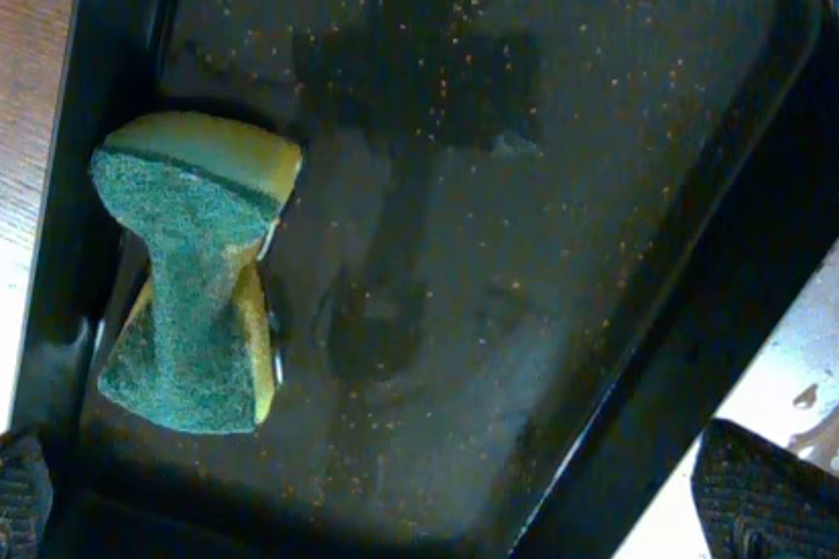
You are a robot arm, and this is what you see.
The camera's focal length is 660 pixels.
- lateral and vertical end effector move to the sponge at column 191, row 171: left by 46 millimetres, up by 11 millimetres
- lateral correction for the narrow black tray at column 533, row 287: right
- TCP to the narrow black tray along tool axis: 113 millimetres
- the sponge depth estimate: 168 millimetres
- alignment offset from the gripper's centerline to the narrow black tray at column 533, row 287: right by 51 millimetres, down by 39 millimetres
